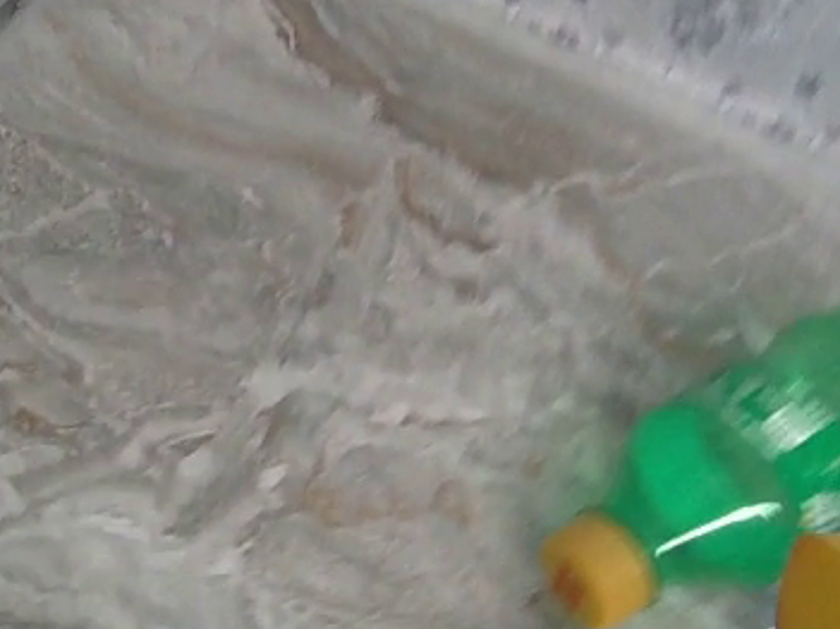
lateral gap from the fingertips to the green bottle near [759, 467]: 13.4 cm to the right
forward distance from the gripper tips along the tool axis to the green bottle near [759, 467]: 15.1 cm
